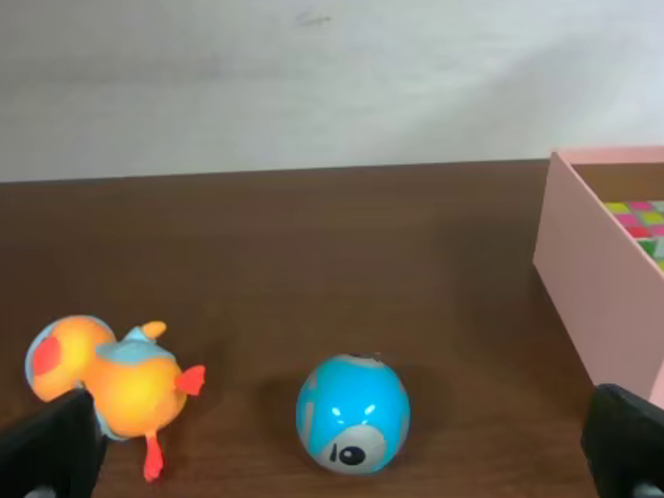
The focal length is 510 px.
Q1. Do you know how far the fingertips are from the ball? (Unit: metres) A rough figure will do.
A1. approx. 0.15 m

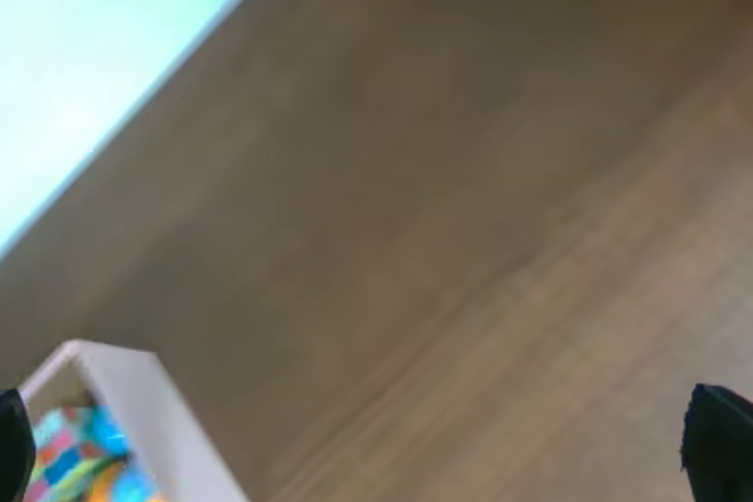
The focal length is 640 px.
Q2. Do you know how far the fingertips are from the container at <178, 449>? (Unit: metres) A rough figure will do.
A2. approx. 0.45 m

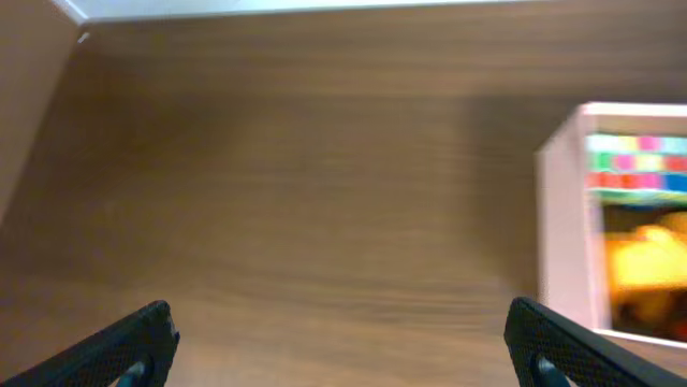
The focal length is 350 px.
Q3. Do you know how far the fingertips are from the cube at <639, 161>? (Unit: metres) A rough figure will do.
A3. approx. 0.35 m

